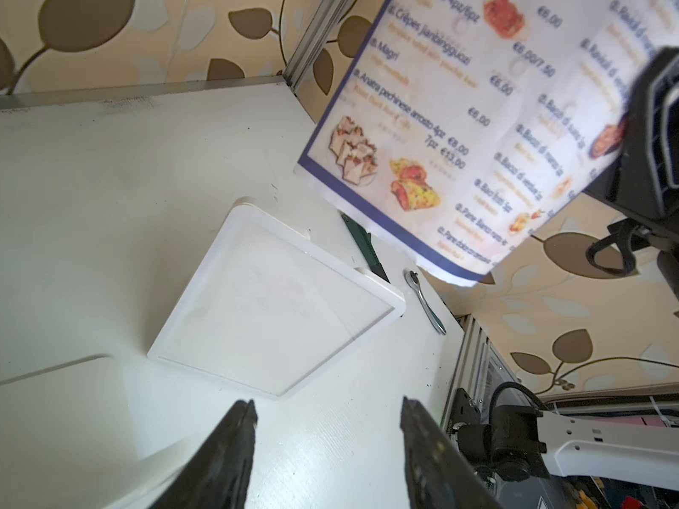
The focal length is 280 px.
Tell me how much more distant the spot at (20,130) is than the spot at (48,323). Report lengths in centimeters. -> About 4.3 centimetres.
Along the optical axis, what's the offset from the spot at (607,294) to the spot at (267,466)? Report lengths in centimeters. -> About -27.5 centimetres.
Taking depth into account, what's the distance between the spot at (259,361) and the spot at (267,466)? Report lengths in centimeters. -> About 12.5 centimetres.
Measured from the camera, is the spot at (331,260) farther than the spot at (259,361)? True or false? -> False.
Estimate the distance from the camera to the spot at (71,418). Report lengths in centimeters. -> About 24.0 centimetres.
